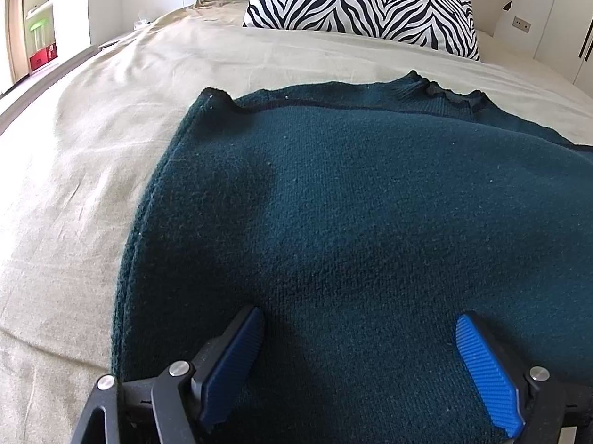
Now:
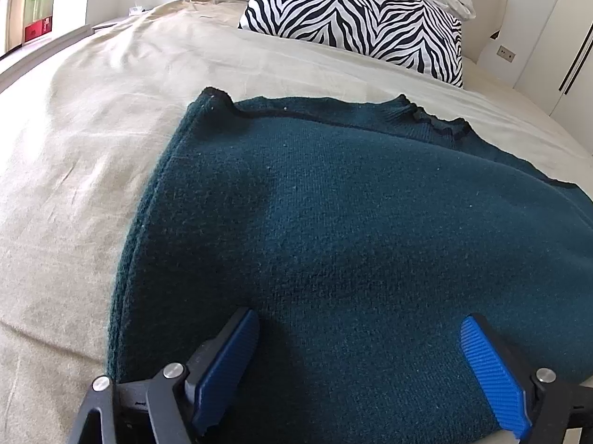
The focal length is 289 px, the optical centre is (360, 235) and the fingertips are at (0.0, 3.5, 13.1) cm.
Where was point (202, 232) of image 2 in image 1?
[199, 235]
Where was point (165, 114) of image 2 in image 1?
[168, 119]
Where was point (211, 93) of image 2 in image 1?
[210, 93]
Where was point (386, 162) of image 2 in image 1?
[394, 141]
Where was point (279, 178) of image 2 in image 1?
[279, 173]
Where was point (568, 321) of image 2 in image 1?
out of view
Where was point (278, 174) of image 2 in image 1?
[278, 168]
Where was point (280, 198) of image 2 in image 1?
[281, 193]
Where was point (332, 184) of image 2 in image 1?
[334, 172]
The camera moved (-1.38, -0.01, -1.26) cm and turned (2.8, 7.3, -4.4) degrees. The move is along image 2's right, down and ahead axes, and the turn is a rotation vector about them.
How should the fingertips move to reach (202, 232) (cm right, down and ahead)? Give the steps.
Same point in image 1: (199, 235)
Lens distortion: large, but it has little effect on this depth
Without the rotation = (199, 235) rotated by (-2.8, -7.3, 4.4) degrees = (147, 235)
Parallax in x = 147 − 202 = -55 px
Pixels from centre = 147 − 360 = -213 px
Depth = (focal length × move right − pixels from centre × move ahead) ÷ parallax = (289 × (-1.38) − (-213) × (-1.26)) ÷ (-55) = (-398.82 − 268.38) ÷ (-55) = -667.2 ÷ (-55) = 12.1 cm
Right of the camera ≈ -7.4 cm
Down from the camera ≈ -0.1 cm
From the fingertips = (right, down, depth) − fingertips = (-7.4, -0.1, 12.1) − (0.0, 3.5, 13.1) = (-7.4, -3.6, -1.0) cm
Between the fingers? no
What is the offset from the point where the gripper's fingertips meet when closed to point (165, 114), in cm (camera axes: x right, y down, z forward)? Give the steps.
Same point in image 1: (168, 119)
Lens distortion: large, but it has little effect on this depth
Without the rotation = (168, 119) rotated by (-2.8, -7.3, 4.4) degrees = (125, 108)
Parallax in x = 125 − 165 = -40 px
Pixels from centre = 125 − 360 = -235 px
Depth = (focal length × move right − pixels from centre × move ahead) ÷ parallax = (289 × (-1.38) − (-235) × (-1.26)) ÷ (-40) = (-398.82 − 296.1) ÷ (-40) = -694.92 ÷ (-40) = 17.4 cm
Right of the camera ≈ -15.3 cm
Down from the camera ≈ -9.5 cm
From the fingertips = (right, down, depth) − fingertips = (-15.3, -9.5, 17.4) − (0.0, 3.5, 13.1) = (-15.3, -13.0, 4.3) cm
Between the fingers? no
